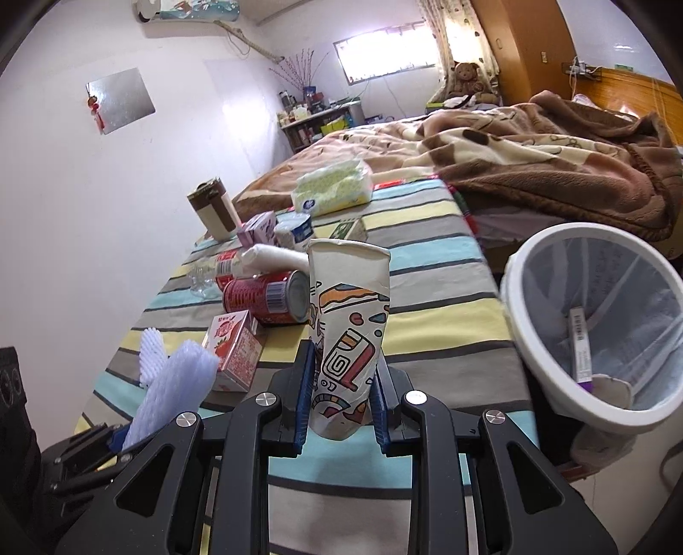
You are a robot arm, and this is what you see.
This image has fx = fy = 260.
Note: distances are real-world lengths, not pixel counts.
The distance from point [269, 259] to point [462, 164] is 55 centimetres.
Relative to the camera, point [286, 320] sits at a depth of 24 centimetres.
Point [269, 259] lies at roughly 24 centimetres from the camera.
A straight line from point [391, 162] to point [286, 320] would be 67 centimetres long.
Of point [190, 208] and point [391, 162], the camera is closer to point [391, 162].
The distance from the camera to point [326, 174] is 45 centimetres.
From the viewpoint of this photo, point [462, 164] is 56 centimetres away.
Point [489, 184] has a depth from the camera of 45 centimetres.
